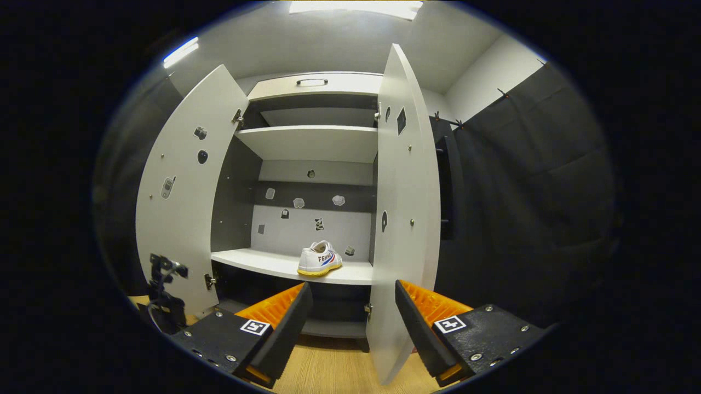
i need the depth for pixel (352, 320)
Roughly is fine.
The camera is 41 centimeters from pixel (352, 320).
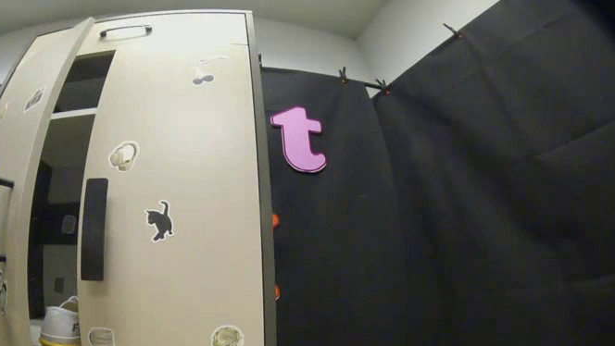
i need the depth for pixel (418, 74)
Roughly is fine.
The camera is 111 centimeters from pixel (418, 74).
